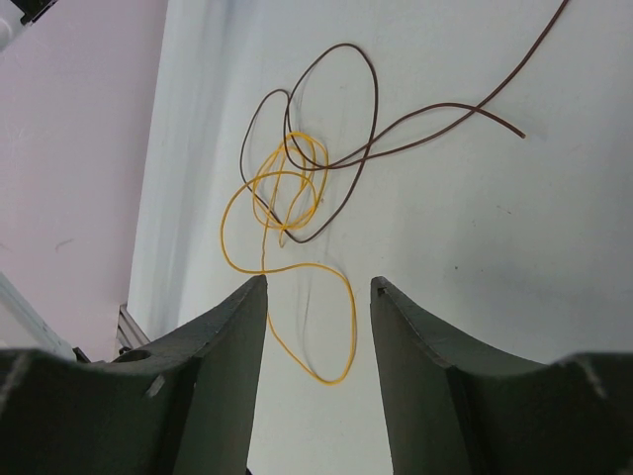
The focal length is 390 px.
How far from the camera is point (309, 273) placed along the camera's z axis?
0.302 metres

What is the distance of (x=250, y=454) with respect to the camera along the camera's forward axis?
34.4 centimetres

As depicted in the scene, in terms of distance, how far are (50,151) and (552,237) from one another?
0.801 meters

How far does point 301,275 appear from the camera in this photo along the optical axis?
309 millimetres

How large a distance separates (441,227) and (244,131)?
0.900 ft

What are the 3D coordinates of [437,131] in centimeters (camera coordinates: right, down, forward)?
(6.6, -6.2, 21.9)

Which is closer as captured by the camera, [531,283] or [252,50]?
[531,283]

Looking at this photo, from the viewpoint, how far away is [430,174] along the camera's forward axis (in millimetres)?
221

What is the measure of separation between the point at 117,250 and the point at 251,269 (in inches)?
20.87

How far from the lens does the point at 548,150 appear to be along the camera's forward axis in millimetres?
171

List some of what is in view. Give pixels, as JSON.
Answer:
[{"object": "yellow wire", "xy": [297, 267]}]

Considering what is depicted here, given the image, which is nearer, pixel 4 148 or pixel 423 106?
pixel 423 106

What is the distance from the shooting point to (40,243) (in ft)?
2.285

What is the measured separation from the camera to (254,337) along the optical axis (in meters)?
0.117

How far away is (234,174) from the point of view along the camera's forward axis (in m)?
0.425

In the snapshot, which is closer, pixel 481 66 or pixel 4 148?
pixel 481 66

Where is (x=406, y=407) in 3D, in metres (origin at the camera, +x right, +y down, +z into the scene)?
(0.019, 0.038, 0.088)

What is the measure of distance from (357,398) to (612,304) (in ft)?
0.510
